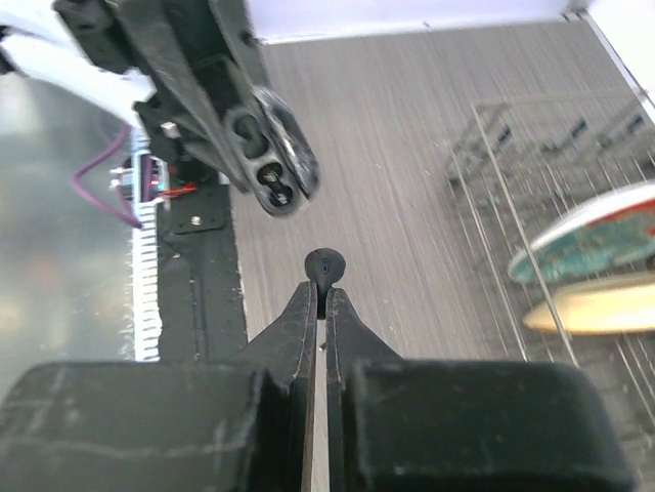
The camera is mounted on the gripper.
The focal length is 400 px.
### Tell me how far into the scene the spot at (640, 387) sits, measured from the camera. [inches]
18.8 in.

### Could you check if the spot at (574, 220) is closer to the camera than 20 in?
Yes.

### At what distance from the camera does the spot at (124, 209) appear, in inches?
21.0 in.

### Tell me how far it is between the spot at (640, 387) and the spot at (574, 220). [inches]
11.4 in.

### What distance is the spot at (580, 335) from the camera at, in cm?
50.2 cm.

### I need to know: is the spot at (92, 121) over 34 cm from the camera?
Yes.

